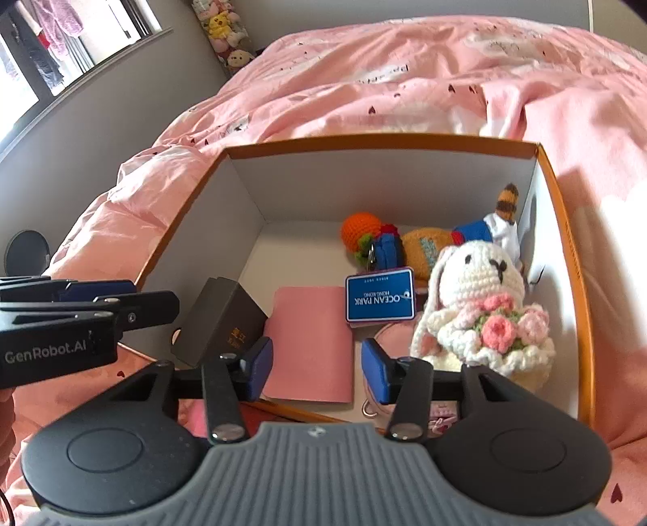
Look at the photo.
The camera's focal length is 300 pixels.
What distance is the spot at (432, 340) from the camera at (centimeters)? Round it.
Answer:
About 17 cm from the camera.
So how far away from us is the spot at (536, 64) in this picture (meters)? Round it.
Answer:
Somewhere near 0.43 m.
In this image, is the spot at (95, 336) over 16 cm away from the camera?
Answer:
no
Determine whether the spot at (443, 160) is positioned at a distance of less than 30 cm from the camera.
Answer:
yes
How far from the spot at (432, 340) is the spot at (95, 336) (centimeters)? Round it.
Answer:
They're about 17 cm apart.
